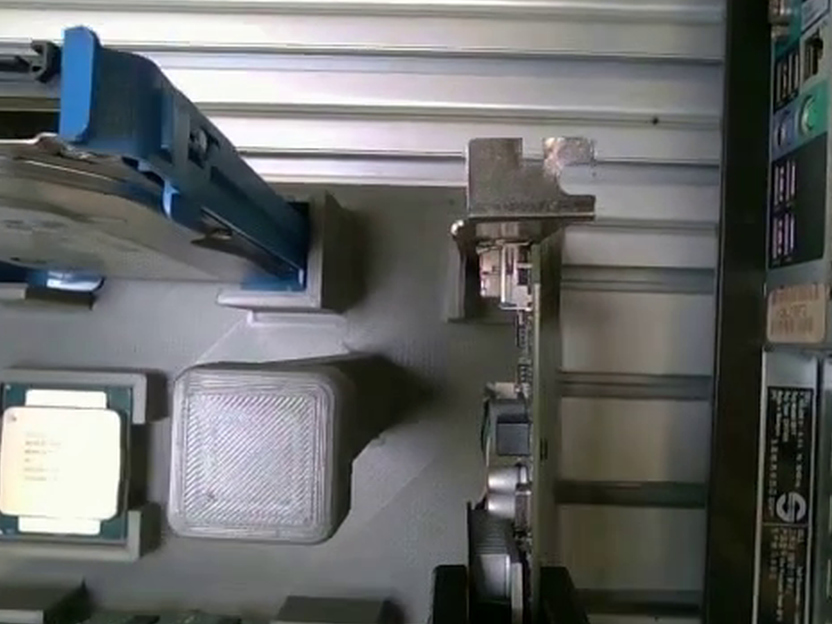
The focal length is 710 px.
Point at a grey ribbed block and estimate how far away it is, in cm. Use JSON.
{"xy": [260, 449], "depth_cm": 11.3}
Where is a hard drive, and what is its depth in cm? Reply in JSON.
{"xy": [56, 176], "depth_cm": 11.5}
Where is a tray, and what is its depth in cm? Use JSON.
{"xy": [414, 490], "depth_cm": 25.2}
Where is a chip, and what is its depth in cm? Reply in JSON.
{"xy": [63, 460], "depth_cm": 23.9}
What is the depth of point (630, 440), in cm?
25.7
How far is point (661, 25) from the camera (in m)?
0.264
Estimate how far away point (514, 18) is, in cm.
26.5
